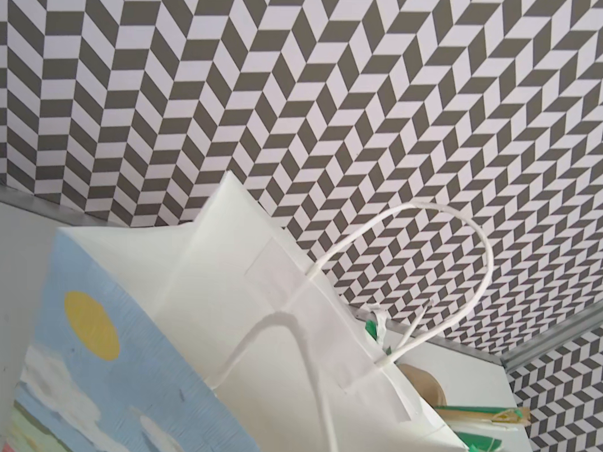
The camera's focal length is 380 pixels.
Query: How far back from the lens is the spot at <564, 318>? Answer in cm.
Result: About 72.1 centimetres.
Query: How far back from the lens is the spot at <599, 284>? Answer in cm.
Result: About 64.8 centimetres.
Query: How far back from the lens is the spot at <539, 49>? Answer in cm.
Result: About 39.4 centimetres.
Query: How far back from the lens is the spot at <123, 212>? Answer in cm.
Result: About 49.8 centimetres.
